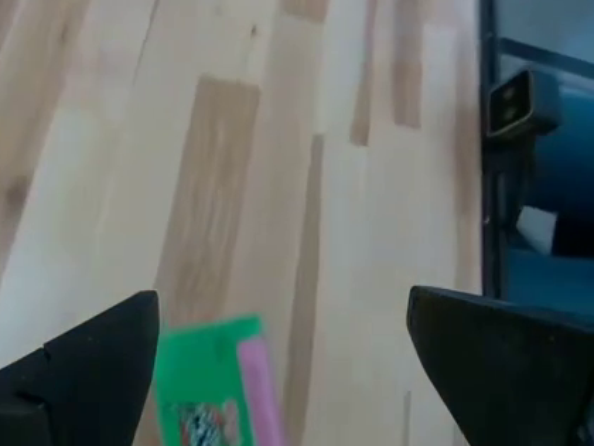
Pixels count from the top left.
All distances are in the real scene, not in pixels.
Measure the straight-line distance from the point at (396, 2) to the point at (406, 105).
101 mm
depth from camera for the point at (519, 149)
366 mm
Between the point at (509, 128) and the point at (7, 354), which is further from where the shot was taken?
The point at (509, 128)
